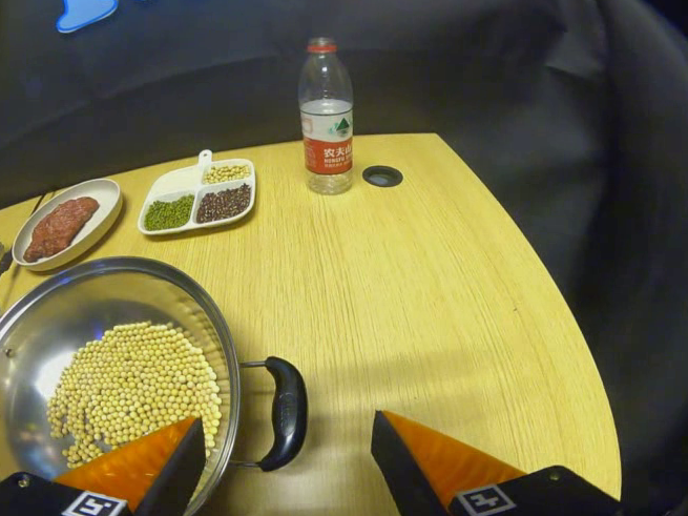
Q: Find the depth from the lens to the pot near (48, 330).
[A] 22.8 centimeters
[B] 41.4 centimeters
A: A
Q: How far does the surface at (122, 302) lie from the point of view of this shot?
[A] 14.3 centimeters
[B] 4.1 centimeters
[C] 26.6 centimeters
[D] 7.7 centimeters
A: C
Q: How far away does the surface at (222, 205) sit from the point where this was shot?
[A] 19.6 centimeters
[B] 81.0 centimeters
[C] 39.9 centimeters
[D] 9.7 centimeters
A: C
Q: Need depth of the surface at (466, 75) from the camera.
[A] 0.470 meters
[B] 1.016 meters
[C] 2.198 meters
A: A
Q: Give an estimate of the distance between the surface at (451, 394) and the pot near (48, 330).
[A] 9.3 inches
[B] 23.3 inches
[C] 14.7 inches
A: C
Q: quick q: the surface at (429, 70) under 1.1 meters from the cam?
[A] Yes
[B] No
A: A
